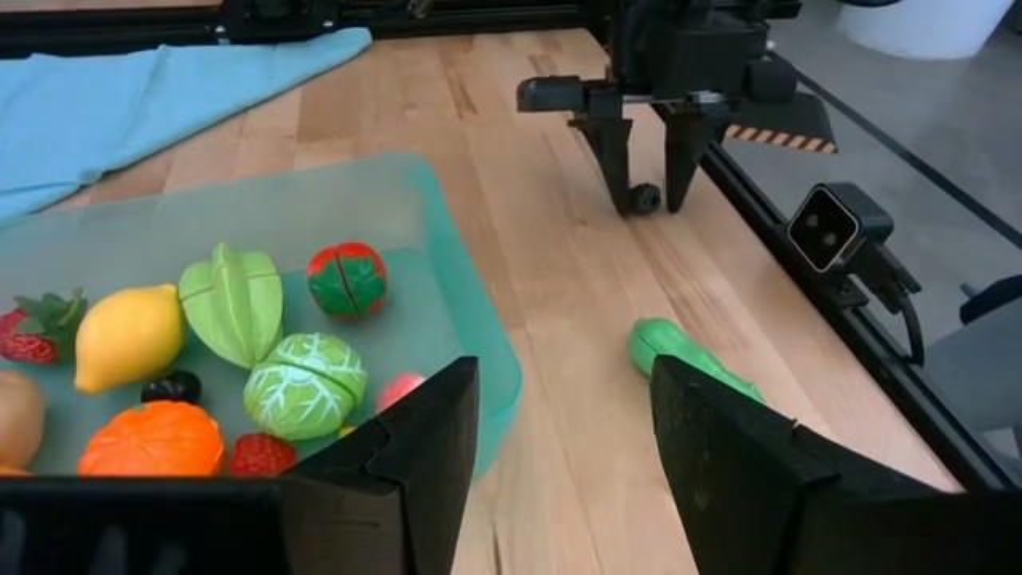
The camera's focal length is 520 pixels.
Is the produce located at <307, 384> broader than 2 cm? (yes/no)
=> Yes
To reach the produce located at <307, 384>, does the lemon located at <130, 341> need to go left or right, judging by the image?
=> Right
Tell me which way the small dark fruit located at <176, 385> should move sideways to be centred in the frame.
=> Right
